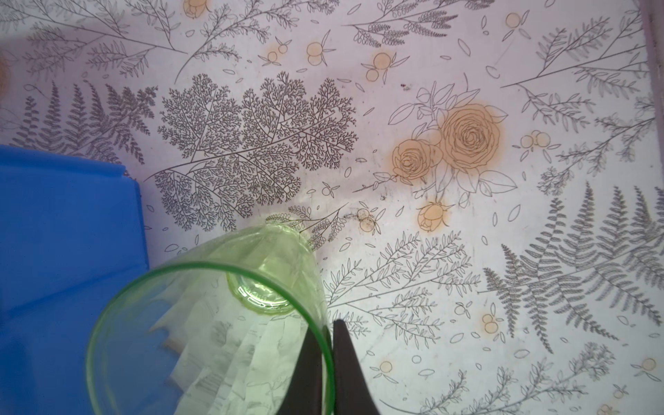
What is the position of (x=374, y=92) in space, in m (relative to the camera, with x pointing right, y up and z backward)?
(0.033, 0.072, -0.163)

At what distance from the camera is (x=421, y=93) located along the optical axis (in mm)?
161

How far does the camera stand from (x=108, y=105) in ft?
0.58

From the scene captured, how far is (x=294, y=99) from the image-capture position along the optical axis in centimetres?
16.7

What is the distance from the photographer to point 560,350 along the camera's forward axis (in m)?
0.16

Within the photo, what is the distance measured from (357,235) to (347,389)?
4.35 inches

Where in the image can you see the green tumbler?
(251, 259)

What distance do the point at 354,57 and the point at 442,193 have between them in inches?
4.26

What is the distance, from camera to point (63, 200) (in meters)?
0.12

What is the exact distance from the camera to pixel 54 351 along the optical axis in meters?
0.11

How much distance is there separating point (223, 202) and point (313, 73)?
10.9 centimetres

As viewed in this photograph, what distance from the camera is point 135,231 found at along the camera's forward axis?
0.17m

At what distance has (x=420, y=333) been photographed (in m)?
0.17

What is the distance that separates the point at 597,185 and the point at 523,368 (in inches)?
5.05

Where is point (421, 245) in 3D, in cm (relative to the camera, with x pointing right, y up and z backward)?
(6.6, -2.9, -16.5)
